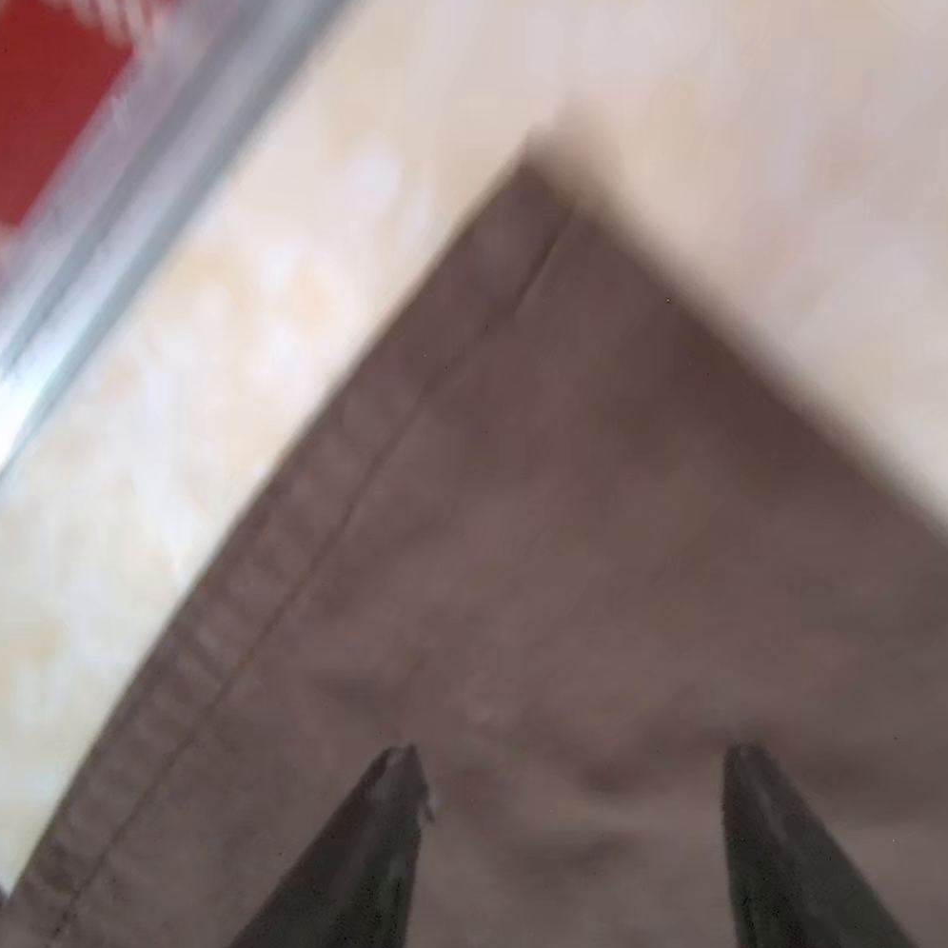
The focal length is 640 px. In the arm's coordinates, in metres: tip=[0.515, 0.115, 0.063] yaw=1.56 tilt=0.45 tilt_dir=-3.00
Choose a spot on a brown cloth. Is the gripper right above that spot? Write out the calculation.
Brown cloth: at (561, 562)
Spot straight below the gripper: (584, 657)
Offset right in the picture ~ -0.004 m
Offset up in the picture ~ 0.020 m
Picture right, in the arm's axes = (cos(yaw), sin(yaw)) = (cos(1.56), sin(1.56)) = (0.011, 1.000)
Picture up, in the arm's axes = (-sin(yaw), cos(yaw)) = (-1.000, 0.011)
Move = offset right * picture right + offset up * picture up = -0.004 * (0.011, 1.000) + 0.020 * (-1.000, 0.011) = (-0.020, -0.004) m
New position = tip + move = (0.515, 0.115) + (-0.020, -0.004) = (0.495, 0.111) m
Distance to move = sqrt((-0.020)**2 + (-0.004)**2) = 0.02040 m
Lined up (within 0.02 m)? 0.02040 >= 0.02, so no
